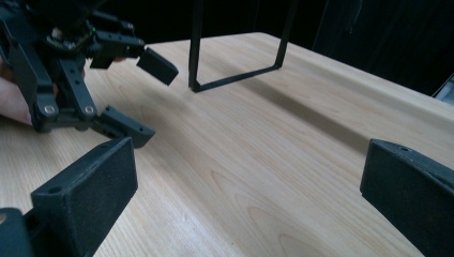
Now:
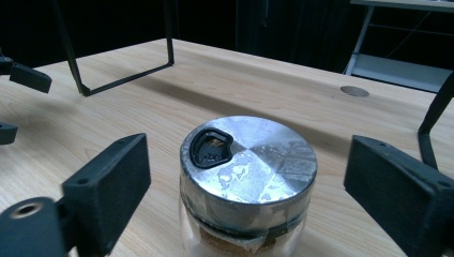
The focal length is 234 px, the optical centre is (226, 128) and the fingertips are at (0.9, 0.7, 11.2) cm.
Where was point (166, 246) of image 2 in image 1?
out of view
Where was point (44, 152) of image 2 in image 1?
[165, 163]
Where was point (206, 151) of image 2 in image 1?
out of view
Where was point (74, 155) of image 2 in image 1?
[200, 178]
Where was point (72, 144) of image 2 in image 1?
[194, 158]
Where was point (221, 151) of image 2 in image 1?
out of view
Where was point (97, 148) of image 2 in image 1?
[225, 172]
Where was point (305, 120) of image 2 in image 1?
out of view
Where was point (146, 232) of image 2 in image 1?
out of view
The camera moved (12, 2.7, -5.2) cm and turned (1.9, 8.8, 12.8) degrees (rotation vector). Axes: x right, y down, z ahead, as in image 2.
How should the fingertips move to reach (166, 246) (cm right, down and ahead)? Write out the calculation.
In image 1: out of view, so can't triangulate
Depth ≈ 16.7 cm
Right of the camera = (x - centre x) * depth / focal length = (166 - 226) * 16.7 / 234 = -4.3 cm
Down from the camera = (y - centre y) * depth / focal length = (246 - 128) * 16.7 / 234 = 8.4 cm
Offset = (right, down, depth) - fingertips = (-4.3, 8.4, 16.7) - (0.9, 0.7, 11.2) = (-5.2, 7.7, 5.5) cm
Would closing now pinch that exact spot? no
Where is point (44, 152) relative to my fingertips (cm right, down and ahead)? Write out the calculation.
In image 1: (165, 163)
Lens distortion: small
Without the rotation = (165, 163) rotated by (-1.9, -8.8, -12.8) degrees = (135, 191)
Shift in x = 135 - 44 = 91 px
Pixels from centre = 135 - 226 = -91 px
Depth = (focal length * move right - pixels from centre * move ahead) / shift = (234 * 12 - (-91) * (-5.2)) / 91 = (2808 - 473.2) / 91 = 2334.8 / 91 = 25.7 cm
Right of the camera ≈ -20.3 cm
Down from the camera ≈ 2.7 cm
Offset = (right, down, depth) - fingertips = (-20.3, 2.7, 25.7) - (0.9, 0.7, 11.2) = (-21.2, 2.0, 14.5) cm
Would closing now pinch that exact spot? no
